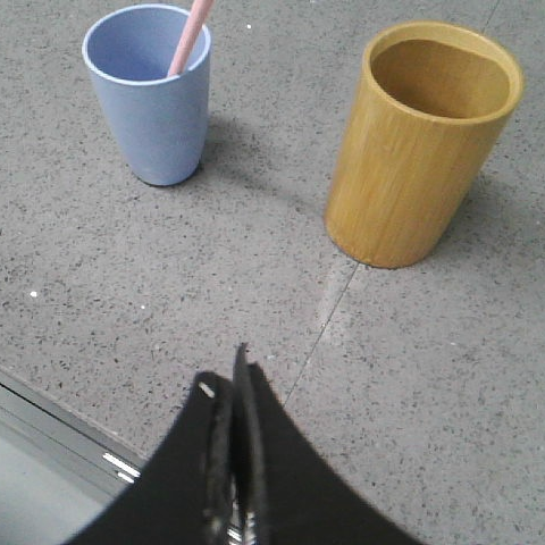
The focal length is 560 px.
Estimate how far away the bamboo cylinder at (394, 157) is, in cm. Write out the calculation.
Real size ≈ 14.7 cm
Edge pixels: (342, 249), (468, 29)
Apparent size = sqrt((468 - 342)^2 + (249 - 29)^2) = 254 px
Distance = focal length * real size / apparent size = 560 * 14.7 / 254 = 32.4 cm
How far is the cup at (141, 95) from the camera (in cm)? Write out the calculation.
Real size ≈ 6.9 cm
Edge pixels: (97, 95), (208, 95)
Apparent size = 208 - 97 = 111 px
Distance = focal length * real size / apparent size = 560 * 6.9 / 111 = 34.8 cm
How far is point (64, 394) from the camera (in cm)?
33.2
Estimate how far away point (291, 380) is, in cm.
33.5
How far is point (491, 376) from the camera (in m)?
0.335
